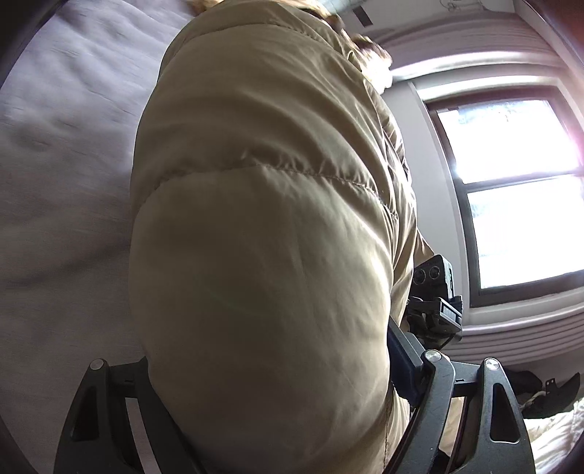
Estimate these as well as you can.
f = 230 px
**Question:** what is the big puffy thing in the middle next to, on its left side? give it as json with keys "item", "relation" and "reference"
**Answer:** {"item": "puffy olive-tan quilted item", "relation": "next to", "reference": "grey fabric"}

**Question:** Depth of the beige quilted jacket at (263, 219) from the viewer? No need to be exact. Tell me briefly.
**Answer:** Roughly 6 cm from the viewpoint.

**Question:** how far apart the beige quilted jacket at (263, 219) and the spot at (408, 132)
No need to be exact. Tell me briefly.
**Answer:** Roughly 143 cm in a straight line.

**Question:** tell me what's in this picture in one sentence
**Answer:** a fisheye view of a puffy olive-tan quilted item filling the middle, with black gripper fingers at the bottom, grey fabric on the left and a bright window on the right.

**Question:** From where this photo was taken, how far away is the spot at (219, 184)? No need to be exact. Tell me briefly.
**Answer:** I'd estimate 6 cm.

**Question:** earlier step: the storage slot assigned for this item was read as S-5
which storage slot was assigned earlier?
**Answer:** the assigned storage slot was S-5.

**Question:** Tell me how much more distant the spot at (408, 132) is than the spot at (253, 78). No need to be exact. Tell me briefly.
**Answer:** Around 103 cm deeper.

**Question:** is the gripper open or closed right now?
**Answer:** open, fingers wide apart

